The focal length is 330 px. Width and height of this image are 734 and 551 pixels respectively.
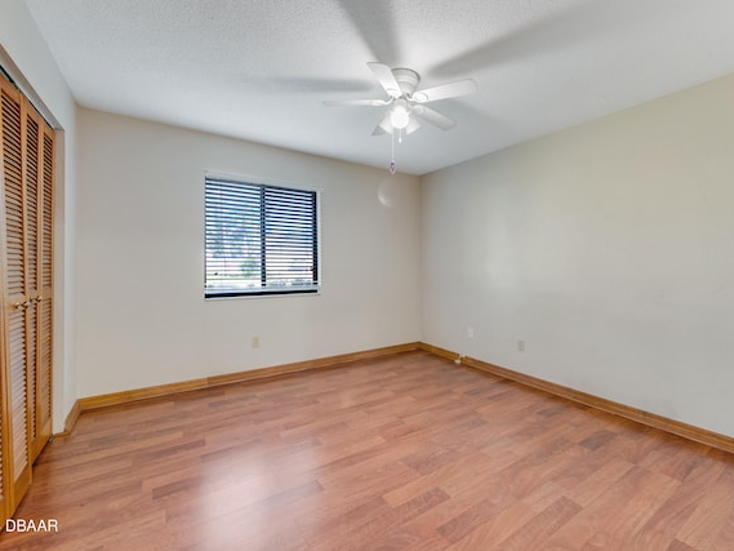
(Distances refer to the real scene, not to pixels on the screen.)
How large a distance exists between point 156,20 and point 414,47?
1340 mm

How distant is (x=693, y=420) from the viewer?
7.61ft

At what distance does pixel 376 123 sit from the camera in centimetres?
287

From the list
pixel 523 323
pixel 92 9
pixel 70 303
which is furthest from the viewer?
pixel 523 323

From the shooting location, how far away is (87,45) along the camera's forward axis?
1.89m

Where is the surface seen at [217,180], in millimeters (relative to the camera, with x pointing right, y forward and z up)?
(-1459, 3265, 931)

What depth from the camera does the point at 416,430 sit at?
2.41 metres

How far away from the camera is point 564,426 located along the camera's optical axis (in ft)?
8.15

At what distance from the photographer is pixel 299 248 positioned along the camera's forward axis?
12.4 ft

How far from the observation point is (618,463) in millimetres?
2016

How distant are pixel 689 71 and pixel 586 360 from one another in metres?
2.18

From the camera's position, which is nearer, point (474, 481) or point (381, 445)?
point (474, 481)

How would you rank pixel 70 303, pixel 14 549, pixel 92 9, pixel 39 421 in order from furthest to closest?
pixel 70 303 → pixel 39 421 → pixel 92 9 → pixel 14 549

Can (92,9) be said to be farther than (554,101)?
No

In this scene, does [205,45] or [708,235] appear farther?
[708,235]

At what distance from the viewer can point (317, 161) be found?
3810 mm

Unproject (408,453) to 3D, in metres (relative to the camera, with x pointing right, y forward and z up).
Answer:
(0.26, 2.11, -1.12)

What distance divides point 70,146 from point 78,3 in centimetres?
115

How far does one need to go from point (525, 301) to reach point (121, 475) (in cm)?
345

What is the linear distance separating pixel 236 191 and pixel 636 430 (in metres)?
3.93

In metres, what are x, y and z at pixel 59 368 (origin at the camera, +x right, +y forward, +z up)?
(-2.06, 2.24, -0.62)

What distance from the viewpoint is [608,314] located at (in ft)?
9.08

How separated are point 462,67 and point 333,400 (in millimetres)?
2671
